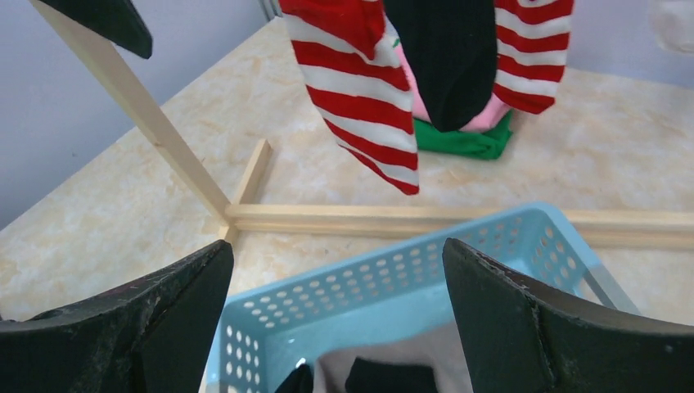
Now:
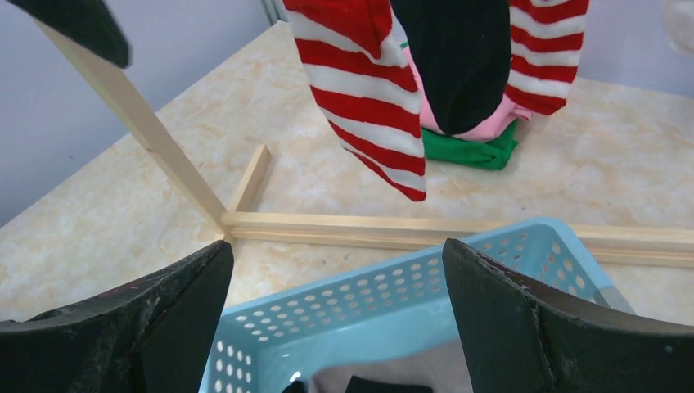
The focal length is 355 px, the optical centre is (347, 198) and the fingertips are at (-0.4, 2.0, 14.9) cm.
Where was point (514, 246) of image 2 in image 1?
[508, 231]
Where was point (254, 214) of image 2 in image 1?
[257, 206]
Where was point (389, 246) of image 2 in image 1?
[389, 235]
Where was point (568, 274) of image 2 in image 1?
[560, 256]
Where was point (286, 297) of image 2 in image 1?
[291, 283]
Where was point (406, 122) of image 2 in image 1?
[399, 119]
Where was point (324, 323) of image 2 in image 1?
[328, 309]
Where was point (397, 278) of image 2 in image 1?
[397, 264]
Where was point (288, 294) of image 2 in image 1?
[293, 280]
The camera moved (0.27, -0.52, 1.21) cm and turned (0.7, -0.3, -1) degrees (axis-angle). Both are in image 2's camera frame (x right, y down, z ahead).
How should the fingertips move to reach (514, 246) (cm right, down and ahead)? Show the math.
In image 1: (508, 231)
Lens distortion: small
Corrected for the turn = (508, 231) rotated by (-0.7, 0.3, 1) degrees = (510, 238)
Parallax in y = 238 - 246 = -8 px, too small to triangulate
Depth by eye ≈ 29.0 cm
Right of the camera ≈ 13.8 cm
Down from the camera ≈ 3.9 cm
Offset = (right, down, depth) - fingertips = (13.8, 3.9, 29.0) - (-0.4, 2.0, 14.9) = (14.2, 1.9, 14.1) cm
Would the fingertips close on that exact spot? no
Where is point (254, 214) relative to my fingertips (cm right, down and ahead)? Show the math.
In image 1: (257, 206)
Lens distortion: small
Corrected for the turn = (257, 206) rotated by (-0.7, 0.3, 1) degrees = (259, 209)
Parallax in x = 259 - 254 = 5 px, too small to triangulate
Depth by eye ≈ 39.1 cm
Right of the camera = (x - centre x) · depth / focal length = (254 - 347) · 39.1 / 355 = -10.2 cm
Down from the camera = (y - centre y) · depth / focal length = (214 - 198) · 39.1 / 355 = 1.8 cm
Offset = (right, down, depth) - fingertips = (-10.2, 1.8, 39.1) - (-0.4, 2.0, 14.9) = (-9.8, -0.2, 24.2) cm
Would the fingertips close on that exact spot? no
